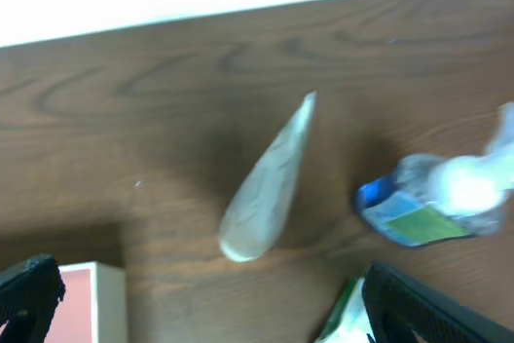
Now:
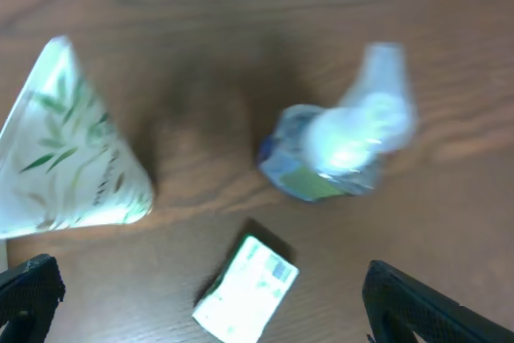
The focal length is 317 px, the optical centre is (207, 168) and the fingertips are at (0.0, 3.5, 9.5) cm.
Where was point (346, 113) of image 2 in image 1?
[485, 158]
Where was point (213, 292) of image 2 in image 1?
[331, 334]
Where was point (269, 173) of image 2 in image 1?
[373, 219]
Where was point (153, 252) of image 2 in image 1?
[264, 291]
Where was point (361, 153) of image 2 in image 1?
[496, 195]
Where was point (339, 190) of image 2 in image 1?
[464, 231]
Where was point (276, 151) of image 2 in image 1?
[395, 195]
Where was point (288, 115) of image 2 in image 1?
[408, 163]
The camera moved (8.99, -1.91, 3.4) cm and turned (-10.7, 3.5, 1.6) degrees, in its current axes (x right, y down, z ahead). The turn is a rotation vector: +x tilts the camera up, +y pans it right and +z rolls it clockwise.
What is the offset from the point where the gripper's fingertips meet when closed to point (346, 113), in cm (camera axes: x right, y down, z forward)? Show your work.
Same point in image 1: (485, 158)
Lens distortion: small
With the camera's turn undone = (485, 158) rotated by (10.7, -3.5, -1.6) degrees = (458, 92)
Shift in x = 458 - 346 = 112 px
Pixels from centre = 458 - 207 = 251 px
Depth = (focal length × move right - pixels from centre × move ahead) / shift = (317 × 8.99 - 251 × 3.4) / 112 = (2849.83 - 853.4) / 112 = 1996.43 / 112 = 17.8 cm
Right of the camera = (x - centre x) × depth / focal length = (346 - 207) × 17.8 / 317 = 7.8 cm
Down from the camera = (y - centre y) × depth / focal length = (113 - 168) × 17.8 / 317 = -3.1 cm
From the fingertips = (right, down, depth) - fingertips = (7.8, -3.1, 17.8) - (0.0, 3.5, 9.5) = (7.8, -6.6, 8.3) cm
Between the fingers? no
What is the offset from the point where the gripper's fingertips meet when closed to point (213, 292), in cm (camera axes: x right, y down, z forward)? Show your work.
Same point in image 1: (331, 334)
Lens distortion: small
With the camera's turn undone = (331, 334) rotated by (10.7, -3.5, -1.6) degrees = (304, 259)
Shift in x = 304 - 213 = 91 px
Pixels from centre = 304 - 207 = 97 px
Depth = (focal length × move right - pixels from centre × move ahead) / shift = (317 × 8.99 - 97 × 3.4) / 91 = (2849.83 - 329.8) / 91 = 2520.03 / 91 = 27.7 cm
Right of the camera = (x - centre x) × depth / focal length = (213 - 207) × 27.7 / 317 = 0.5 cm
Down from the camera = (y - centre y) × depth / focal length = (292 - 168) × 27.7 / 317 = 10.8 cm
From the fingertips = (right, down, depth) - fingertips = (0.5, 10.8, 27.7) - (0.0, 3.5, 9.5) = (0.5, 7.3, 18.2) cm
Between the fingers? no
